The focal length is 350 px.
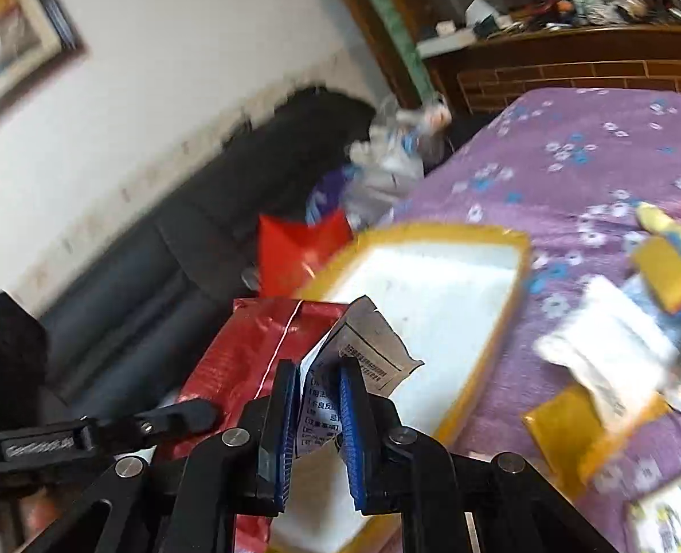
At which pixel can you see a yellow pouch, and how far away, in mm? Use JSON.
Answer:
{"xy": [592, 431], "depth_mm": 164}

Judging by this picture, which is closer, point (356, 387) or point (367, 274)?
point (356, 387)

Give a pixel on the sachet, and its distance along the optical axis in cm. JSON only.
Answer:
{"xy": [357, 345], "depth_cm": 12.3}

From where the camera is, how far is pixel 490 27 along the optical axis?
96.1 centimetres

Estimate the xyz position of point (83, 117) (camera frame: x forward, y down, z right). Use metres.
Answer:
(0.945, -0.563, -0.900)

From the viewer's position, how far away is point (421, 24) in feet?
4.13

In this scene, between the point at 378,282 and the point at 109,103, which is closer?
the point at 378,282

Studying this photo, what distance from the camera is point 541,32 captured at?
79.1 cm

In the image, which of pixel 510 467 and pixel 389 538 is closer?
pixel 510 467

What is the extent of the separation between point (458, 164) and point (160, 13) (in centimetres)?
131.3

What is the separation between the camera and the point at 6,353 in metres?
0.11

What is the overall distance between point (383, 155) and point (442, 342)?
946mm

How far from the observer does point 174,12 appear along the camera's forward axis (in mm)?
1027

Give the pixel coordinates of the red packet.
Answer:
(254,356)

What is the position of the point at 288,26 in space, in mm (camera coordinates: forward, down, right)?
(1330, -1129, -213)

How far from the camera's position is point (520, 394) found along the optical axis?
0.22 m

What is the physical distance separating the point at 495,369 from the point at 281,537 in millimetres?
187

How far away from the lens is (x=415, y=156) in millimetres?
1107

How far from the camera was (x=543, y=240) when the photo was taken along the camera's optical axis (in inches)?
12.27

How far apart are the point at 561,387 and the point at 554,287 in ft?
0.31
